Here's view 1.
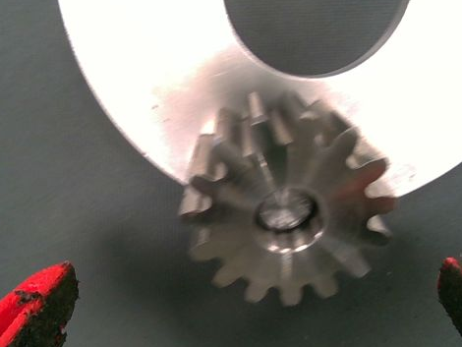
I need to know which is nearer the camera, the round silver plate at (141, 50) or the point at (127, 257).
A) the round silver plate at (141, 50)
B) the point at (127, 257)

A

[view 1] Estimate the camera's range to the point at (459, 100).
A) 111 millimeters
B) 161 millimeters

A

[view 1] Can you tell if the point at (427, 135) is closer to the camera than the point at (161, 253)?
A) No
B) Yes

B

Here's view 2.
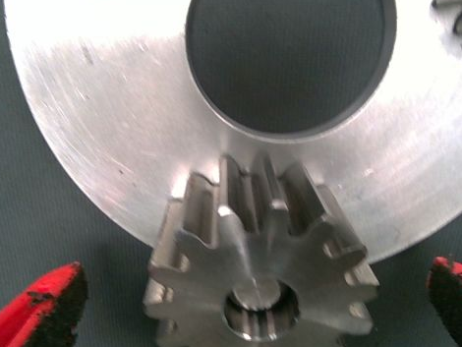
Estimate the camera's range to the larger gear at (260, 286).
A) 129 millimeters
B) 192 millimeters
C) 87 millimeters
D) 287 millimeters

C

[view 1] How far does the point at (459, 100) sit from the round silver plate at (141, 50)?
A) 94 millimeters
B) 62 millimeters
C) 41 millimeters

A

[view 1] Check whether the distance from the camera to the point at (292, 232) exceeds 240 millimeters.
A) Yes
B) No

B

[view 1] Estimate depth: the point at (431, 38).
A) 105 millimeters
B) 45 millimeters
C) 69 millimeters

A

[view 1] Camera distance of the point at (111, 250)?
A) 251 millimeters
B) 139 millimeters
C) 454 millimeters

B

